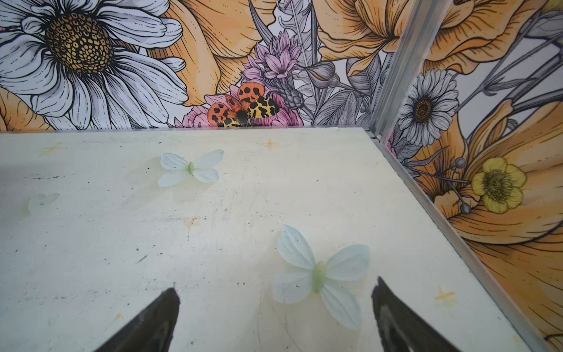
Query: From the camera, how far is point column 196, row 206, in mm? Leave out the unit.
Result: 263
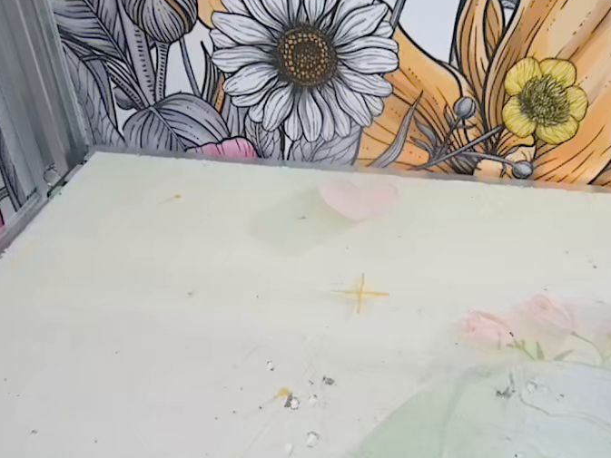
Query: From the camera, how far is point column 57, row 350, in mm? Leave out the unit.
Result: 308
